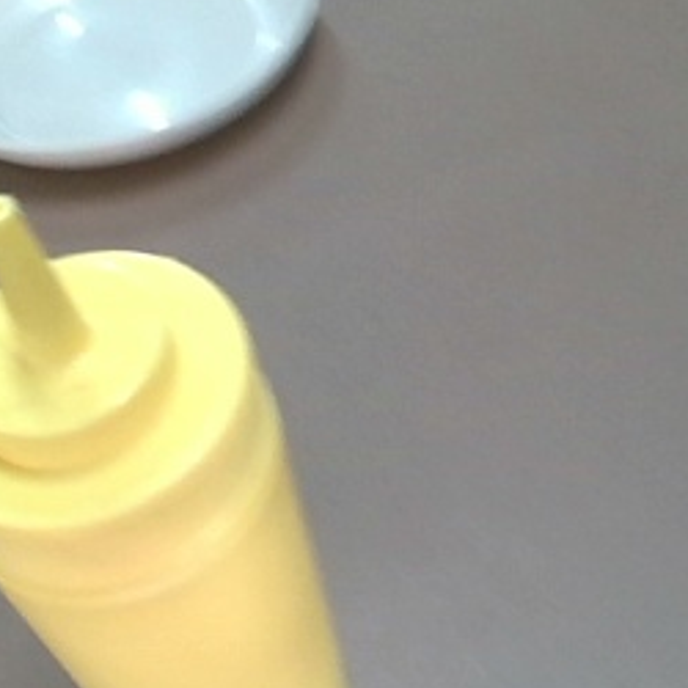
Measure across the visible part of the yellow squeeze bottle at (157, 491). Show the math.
Real size: about 5.5 cm
Endpoints: (7, 593), (277, 412)
Size in the image = sqrt((277 - 7)^2 + (593 - 412)^2) = 325 px
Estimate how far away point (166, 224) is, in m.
0.439
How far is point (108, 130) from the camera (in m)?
0.471
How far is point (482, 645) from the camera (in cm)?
30.9
